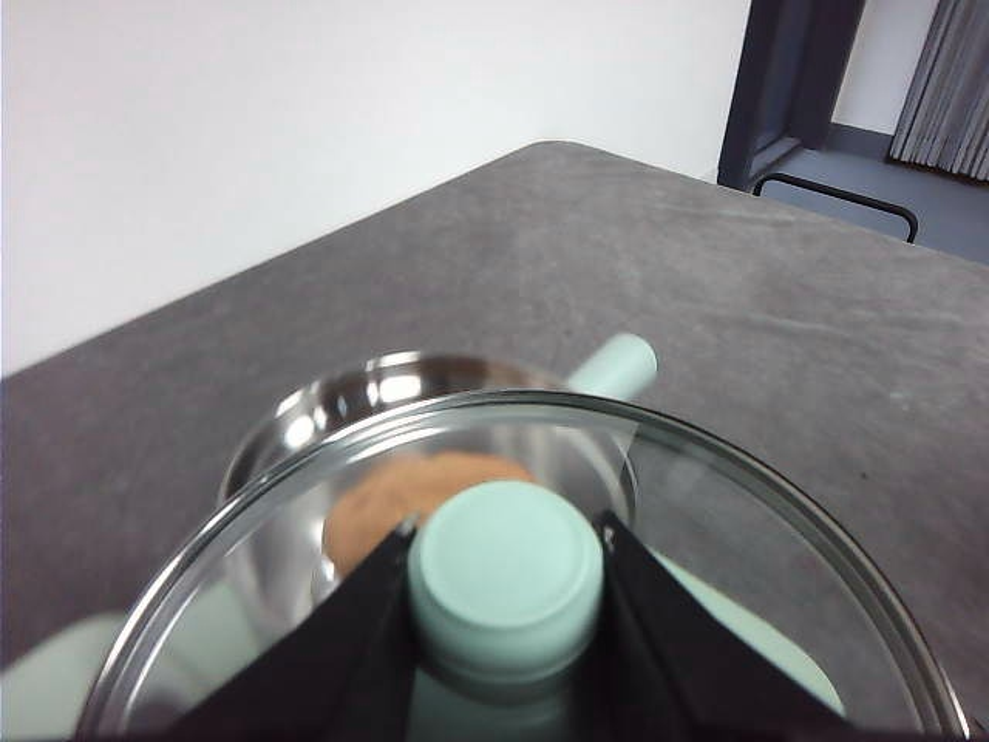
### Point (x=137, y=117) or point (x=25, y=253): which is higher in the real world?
Point (x=137, y=117)

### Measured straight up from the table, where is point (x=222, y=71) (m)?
0.169 m

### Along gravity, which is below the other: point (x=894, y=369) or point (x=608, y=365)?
Point (x=894, y=369)

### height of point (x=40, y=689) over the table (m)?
0.086 m

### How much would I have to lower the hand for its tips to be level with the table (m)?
0.240 m

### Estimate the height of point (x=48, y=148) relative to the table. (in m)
0.147 m

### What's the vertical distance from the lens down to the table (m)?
0.339 m

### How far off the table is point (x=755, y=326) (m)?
0.000 m

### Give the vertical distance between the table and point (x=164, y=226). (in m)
0.065 m

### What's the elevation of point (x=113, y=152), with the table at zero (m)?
0.132 m

